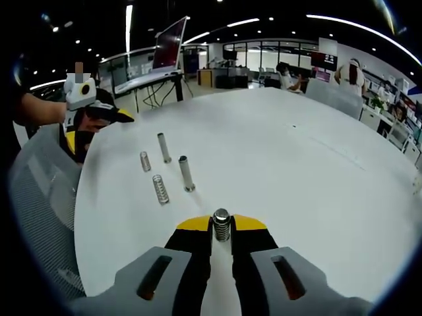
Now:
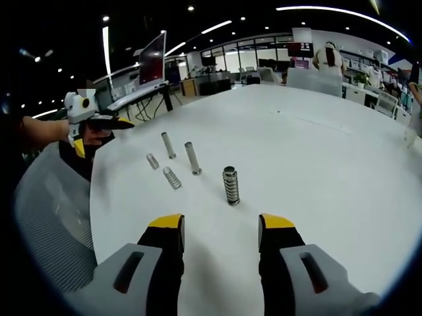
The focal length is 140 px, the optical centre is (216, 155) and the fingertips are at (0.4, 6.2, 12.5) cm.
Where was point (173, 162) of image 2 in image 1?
[166, 168]
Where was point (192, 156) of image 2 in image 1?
[186, 172]
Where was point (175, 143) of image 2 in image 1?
[174, 144]
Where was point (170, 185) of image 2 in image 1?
[157, 198]
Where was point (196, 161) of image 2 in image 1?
[189, 177]
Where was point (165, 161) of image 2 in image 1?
[159, 165]
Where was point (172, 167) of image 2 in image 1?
[163, 176]
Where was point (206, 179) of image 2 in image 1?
[198, 199]
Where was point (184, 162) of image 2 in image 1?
[178, 172]
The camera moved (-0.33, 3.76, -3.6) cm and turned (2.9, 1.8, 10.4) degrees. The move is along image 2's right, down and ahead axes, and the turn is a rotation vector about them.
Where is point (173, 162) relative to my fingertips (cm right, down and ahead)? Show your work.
Match in image 1: (166, 168)
Lens distortion: small
Corrected for the turn = (166, 168) rotated by (-2.9, -1.8, -10.4) degrees = (164, 185)
Parallax in y = 185 - 162 = 23 px
Pixels from centre = 185 - 155 = 30 px
Depth = (focal length * move down - pixels from centre * move ahead) / parallax = (140 * 3.76 - 30 * (-3.6)) / 23 = (526.4 - (-108)) / 23 = 634.4 / 23 = 27.6 cm
Right of the camera: about -8.9 cm
Down from the camera: about 1.5 cm
From the fingertips = (right, down, depth) - fingertips = (-8.9, 1.5, 27.6) - (0.4, 6.2, 12.5) = (-9.3, -4.7, 15.1) cm
Would the fingertips close on that exact spot? no
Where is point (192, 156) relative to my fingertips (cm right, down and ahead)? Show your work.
Match in image 1: (186, 172)
Lens distortion: small
Corrected for the turn = (186, 172) rotated by (-2.9, -1.8, -10.4) degrees = (185, 185)
Parallax in y = 185 - 156 = 29 px
Pixels from centre = 185 - 155 = 30 px
Depth = (focal length * move down - pixels from centre * move ahead) / parallax = (140 * 3.76 - 30 * (-3.6)) / 29 = (526.4 - (-108)) / 29 = 634.4 / 29 = 21.9 cm
Right of the camera: about -3.9 cm
Down from the camera: about 0.2 cm
From the fingertips = (right, down, depth) - fingertips = (-3.9, 0.2, 21.9) - (0.4, 6.2, 12.5) = (-4.3, -6.0, 9.4) cm
Would the fingertips close on that exact spot? no
